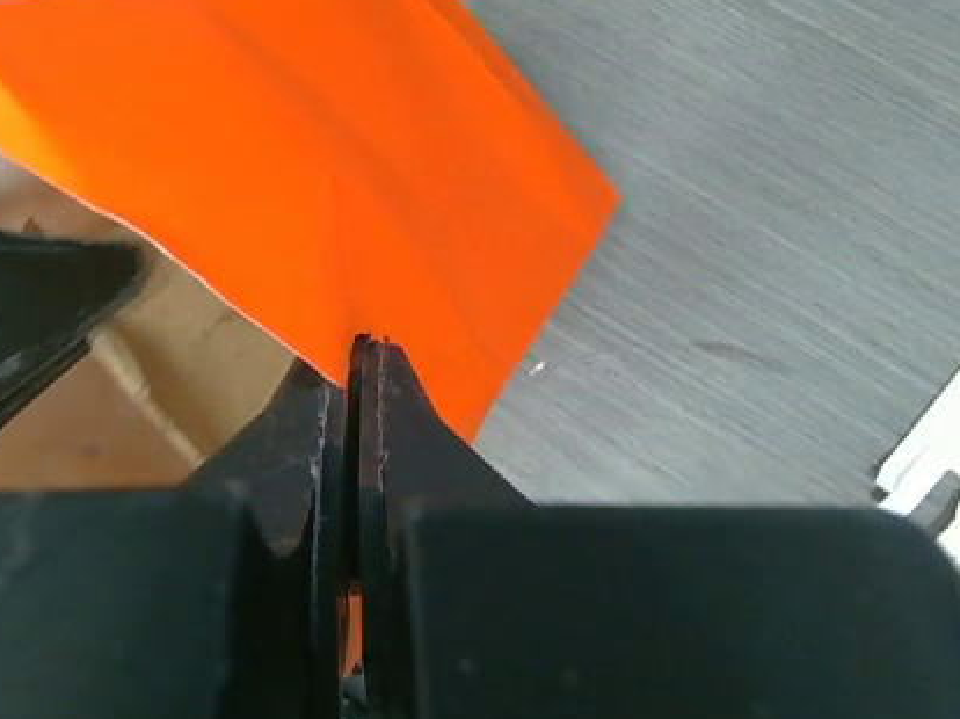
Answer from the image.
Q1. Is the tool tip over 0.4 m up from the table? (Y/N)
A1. N.

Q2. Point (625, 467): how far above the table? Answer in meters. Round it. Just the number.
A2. 0.00

